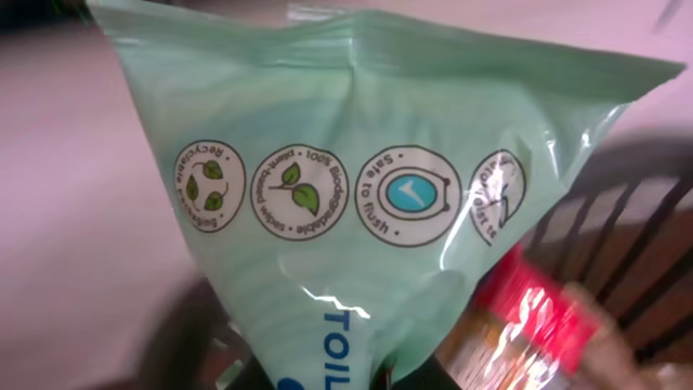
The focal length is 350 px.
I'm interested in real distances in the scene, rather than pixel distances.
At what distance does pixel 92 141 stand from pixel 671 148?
16.27 inches

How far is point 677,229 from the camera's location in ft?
0.94

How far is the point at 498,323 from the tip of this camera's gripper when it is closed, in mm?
177

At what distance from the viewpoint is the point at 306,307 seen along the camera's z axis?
7.5 cm

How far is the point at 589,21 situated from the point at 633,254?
0.689 ft

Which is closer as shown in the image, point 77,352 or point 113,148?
point 113,148

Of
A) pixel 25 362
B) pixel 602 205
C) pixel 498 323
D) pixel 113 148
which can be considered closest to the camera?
pixel 498 323

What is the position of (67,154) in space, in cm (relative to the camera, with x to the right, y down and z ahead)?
(-19.9, -3.0, 24.7)

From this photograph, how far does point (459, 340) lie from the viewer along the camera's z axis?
0.24 metres

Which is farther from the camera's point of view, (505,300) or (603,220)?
(603,220)

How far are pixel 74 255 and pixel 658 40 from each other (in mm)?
545

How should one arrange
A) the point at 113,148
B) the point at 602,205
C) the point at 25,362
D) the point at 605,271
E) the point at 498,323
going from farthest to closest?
the point at 25,362 > the point at 605,271 > the point at 602,205 > the point at 113,148 > the point at 498,323

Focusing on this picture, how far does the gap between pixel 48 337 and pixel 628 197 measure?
0.57 m

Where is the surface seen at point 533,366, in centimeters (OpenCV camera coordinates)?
(11.9, 10.9, 22.2)

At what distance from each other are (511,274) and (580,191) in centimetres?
8.8

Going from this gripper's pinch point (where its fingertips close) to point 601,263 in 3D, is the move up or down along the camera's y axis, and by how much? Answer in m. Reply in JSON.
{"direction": "down", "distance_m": 0.031}

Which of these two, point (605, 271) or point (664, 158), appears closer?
point (664, 158)

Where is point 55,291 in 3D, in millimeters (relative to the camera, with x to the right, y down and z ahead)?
(-278, 92, 332)

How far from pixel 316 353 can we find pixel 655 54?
1.324 feet

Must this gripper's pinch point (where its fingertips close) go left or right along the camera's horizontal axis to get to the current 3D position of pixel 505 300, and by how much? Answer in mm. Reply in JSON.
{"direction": "right", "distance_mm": 107}

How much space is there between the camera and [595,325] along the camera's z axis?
237 millimetres

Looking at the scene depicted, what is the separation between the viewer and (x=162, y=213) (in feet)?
0.99

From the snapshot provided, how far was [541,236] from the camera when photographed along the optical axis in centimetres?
28.6

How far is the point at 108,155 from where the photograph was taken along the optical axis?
0.833 ft

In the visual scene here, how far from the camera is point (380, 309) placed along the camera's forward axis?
0.08 meters

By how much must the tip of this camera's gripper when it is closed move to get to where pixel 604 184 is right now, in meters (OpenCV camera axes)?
(0.195, -0.042, 0.168)

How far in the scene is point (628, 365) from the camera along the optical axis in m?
0.25
